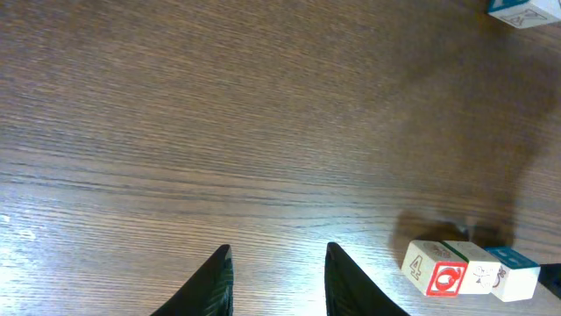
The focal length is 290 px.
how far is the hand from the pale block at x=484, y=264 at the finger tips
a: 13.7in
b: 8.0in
b
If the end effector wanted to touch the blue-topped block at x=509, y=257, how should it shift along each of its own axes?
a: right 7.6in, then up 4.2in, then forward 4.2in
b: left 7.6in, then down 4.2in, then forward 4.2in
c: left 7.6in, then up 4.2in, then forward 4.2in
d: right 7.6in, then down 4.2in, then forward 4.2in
d
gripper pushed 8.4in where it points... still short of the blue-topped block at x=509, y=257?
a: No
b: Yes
a
